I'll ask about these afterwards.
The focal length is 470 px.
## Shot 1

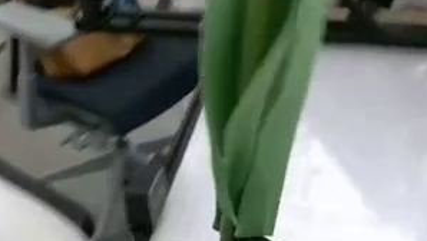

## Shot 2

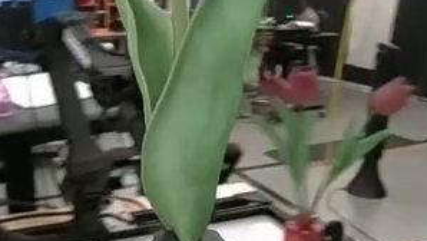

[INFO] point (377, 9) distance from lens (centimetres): 591.9
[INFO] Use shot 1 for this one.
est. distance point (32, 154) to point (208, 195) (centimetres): 142.4
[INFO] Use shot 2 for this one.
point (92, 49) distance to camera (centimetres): 70.2
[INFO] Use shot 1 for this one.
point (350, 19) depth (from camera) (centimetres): 76.3
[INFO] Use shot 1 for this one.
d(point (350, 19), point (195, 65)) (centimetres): 61.1
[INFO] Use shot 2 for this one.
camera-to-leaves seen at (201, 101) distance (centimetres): 10.6
